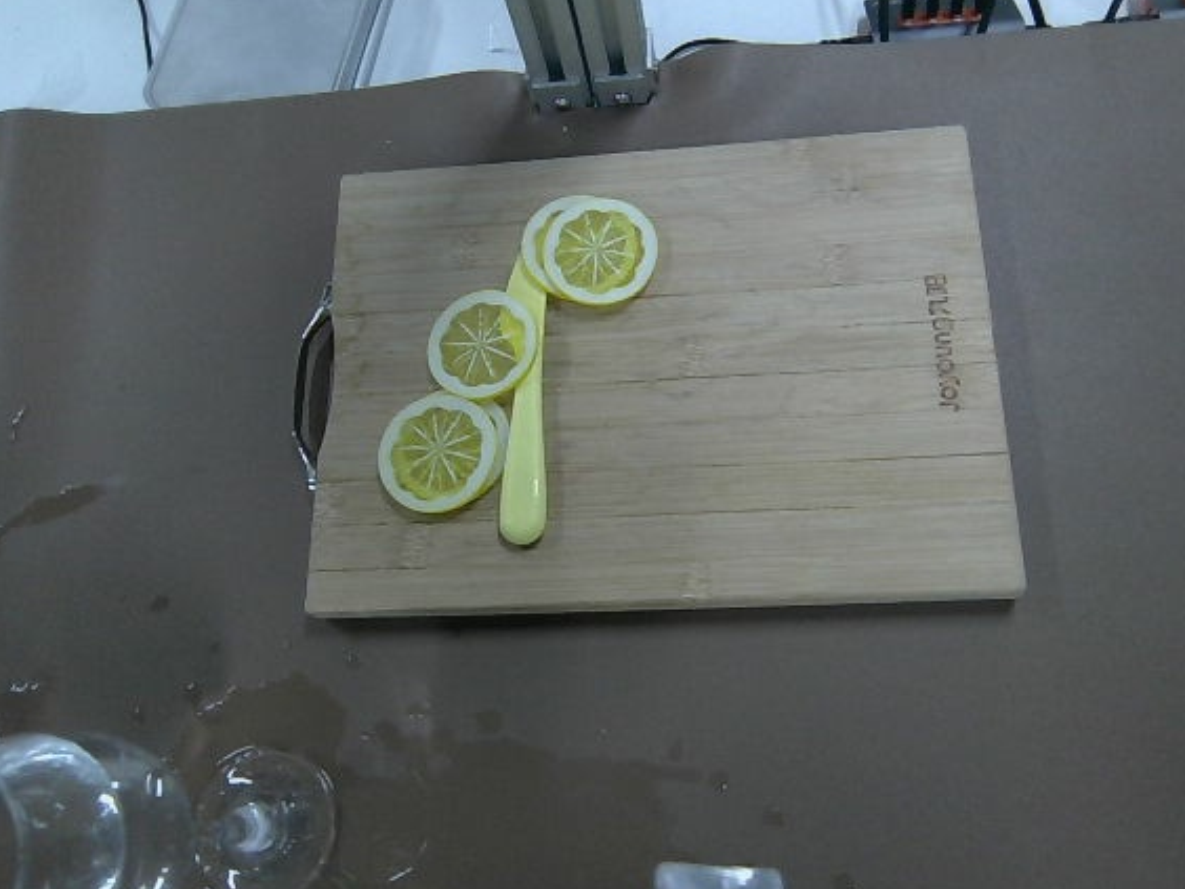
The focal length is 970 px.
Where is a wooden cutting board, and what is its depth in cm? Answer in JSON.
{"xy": [780, 433], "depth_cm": 45.6}
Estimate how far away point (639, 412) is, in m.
0.47
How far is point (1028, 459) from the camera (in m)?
0.45
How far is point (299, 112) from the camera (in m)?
0.56
